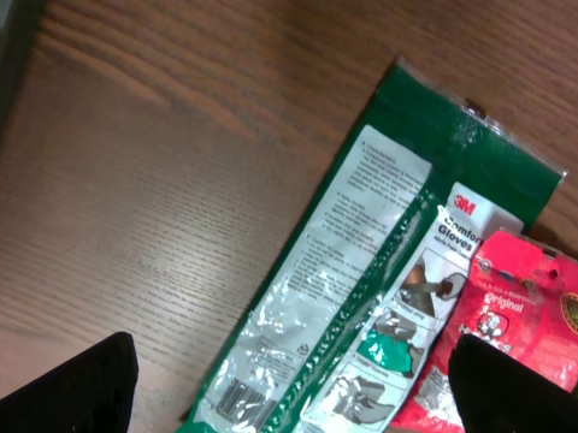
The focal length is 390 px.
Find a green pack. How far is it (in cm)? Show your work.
Pixel: (434, 182)
Endpoints: (287, 244), (431, 340)
Apparent size = sqrt((431 - 287)^2 + (340 - 244)^2) = 173 px
Actual size ≈ 11.8 cm
Depth = focal length * actual size / apparent size = 390 * 11.8 / 173 = 26.6 cm
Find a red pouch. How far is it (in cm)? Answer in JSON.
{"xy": [537, 306], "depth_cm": 25.0}
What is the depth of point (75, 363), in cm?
7.5
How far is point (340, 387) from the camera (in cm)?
27.4
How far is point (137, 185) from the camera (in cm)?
25.6
